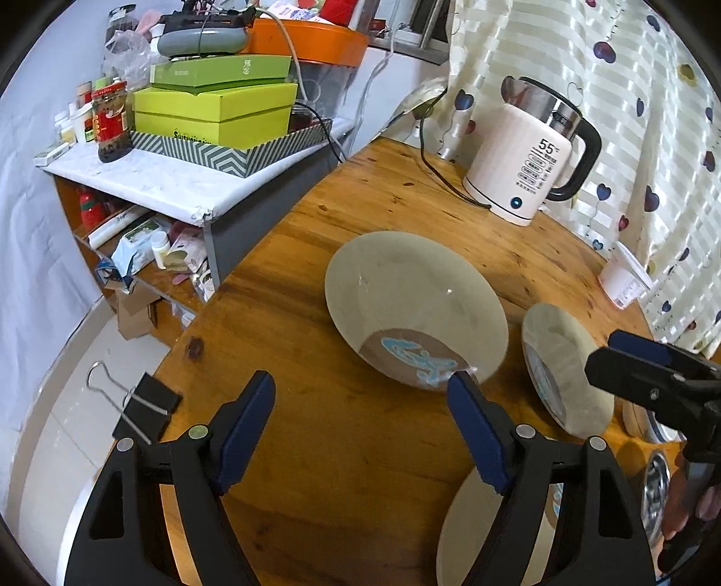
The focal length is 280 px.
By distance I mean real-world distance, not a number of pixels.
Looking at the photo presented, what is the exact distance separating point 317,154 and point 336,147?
69mm

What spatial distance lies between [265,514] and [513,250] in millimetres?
388

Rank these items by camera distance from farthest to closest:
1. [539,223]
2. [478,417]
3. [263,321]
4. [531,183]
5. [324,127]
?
[539,223] > [324,127] > [531,183] > [263,321] > [478,417]

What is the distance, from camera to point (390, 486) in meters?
0.131

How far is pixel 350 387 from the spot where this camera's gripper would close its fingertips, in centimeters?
4.0

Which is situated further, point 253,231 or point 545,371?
point 253,231

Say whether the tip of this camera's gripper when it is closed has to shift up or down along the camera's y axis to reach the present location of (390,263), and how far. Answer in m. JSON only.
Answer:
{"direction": "up", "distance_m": 0.067}

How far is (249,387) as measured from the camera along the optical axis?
9.4 centimetres

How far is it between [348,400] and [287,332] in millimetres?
60

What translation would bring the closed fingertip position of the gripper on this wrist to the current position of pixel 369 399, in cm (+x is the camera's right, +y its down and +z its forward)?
(0.7, 2.5, 3.3)

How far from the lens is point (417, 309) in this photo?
20.8cm

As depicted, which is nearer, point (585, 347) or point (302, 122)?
point (585, 347)

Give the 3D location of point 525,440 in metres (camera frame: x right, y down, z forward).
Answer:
(0.051, 0.042, 0.065)

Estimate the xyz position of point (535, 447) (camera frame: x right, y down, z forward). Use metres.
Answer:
(0.052, 0.043, 0.062)

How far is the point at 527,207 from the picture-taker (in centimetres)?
37.2

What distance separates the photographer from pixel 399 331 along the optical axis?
0.189 metres

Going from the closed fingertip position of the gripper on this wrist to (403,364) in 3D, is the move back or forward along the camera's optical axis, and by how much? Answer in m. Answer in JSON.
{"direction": "forward", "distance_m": 0.034}

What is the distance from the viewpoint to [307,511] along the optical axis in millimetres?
114

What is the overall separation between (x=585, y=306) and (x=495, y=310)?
0.238m

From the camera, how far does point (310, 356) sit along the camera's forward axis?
17.3 centimetres

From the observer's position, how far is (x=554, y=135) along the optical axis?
0.898ft

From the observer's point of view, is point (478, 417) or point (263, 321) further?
point (263, 321)

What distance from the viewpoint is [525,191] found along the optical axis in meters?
0.351

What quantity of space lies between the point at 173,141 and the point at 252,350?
0.340m

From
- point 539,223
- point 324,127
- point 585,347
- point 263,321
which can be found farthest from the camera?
point 539,223

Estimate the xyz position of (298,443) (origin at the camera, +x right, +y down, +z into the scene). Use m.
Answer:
(-0.033, 0.078, 0.137)

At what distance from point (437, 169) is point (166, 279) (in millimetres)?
581
